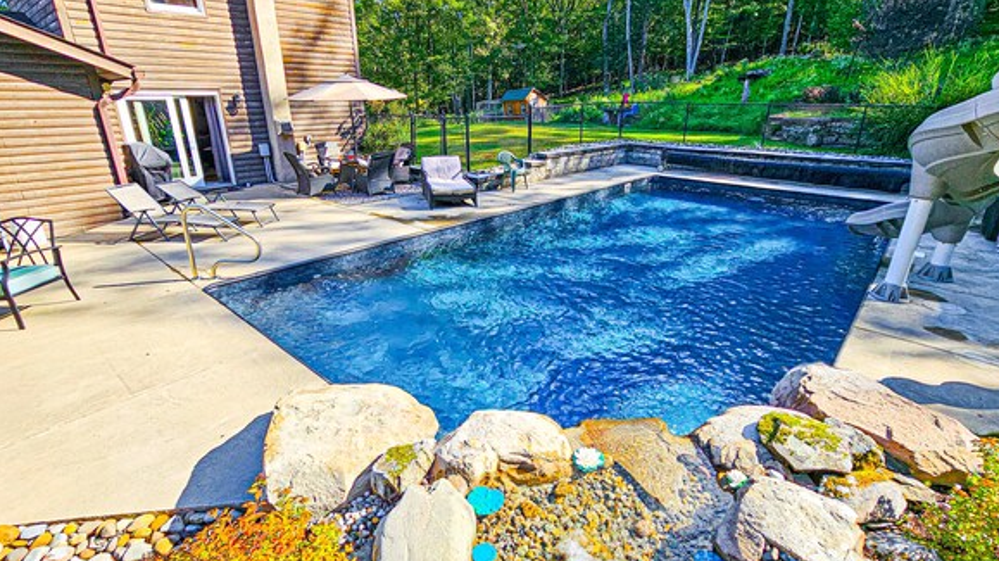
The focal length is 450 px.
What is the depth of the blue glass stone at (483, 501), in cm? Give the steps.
Edges: (467, 500), (505, 500)
Actual size ≈ 20.3 cm
Size in the image = 505 − 467 = 38 px
Distance = focal length × actual size ÷ size in the image = 450 × 20.3 ÷ 38 = 240.4 cm
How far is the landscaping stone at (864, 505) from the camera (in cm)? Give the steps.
Edges: (828, 493), (900, 489)
Actual size ≈ 35.7 cm
Size in the image = √((900 − 828)² + (493 − 489)²) = 72 px
Distance = focal length × actual size ÷ size in the image = 450 × 35.7 ÷ 72 = 223.1 cm
